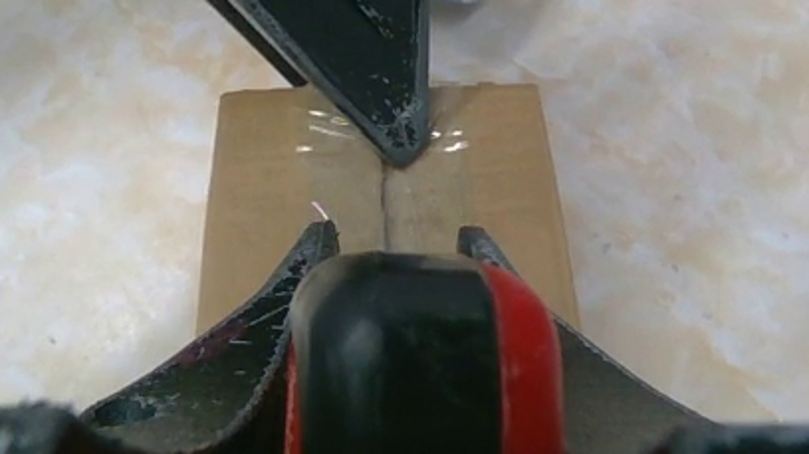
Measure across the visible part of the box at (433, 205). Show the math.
Real span ≈ 9.9 cm
Opposite edges: (208, 208), (560, 204)
Span in the image = √((560 − 208)² + (208 − 204)²) = 352 px
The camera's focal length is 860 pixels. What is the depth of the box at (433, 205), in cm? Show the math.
Depth = focal length × real span ÷ span in the image = 860 × 9.9 ÷ 352 = 24.2 cm
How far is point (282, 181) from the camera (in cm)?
24.3
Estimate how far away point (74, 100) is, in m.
0.396
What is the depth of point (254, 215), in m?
0.240
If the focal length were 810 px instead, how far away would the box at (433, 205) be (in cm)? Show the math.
Depth = focal length × real span ÷ span in the image = 810 × 9.9 ÷ 352 = 22.8 cm
